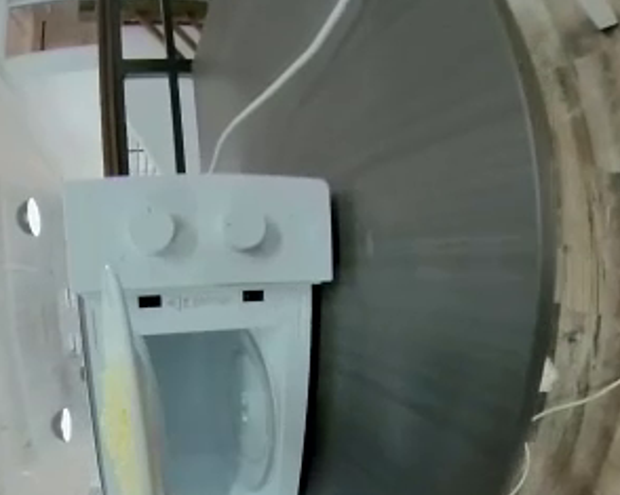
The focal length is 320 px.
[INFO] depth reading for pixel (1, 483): 238 cm
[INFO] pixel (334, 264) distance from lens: 35 cm
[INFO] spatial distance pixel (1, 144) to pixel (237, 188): 519 cm
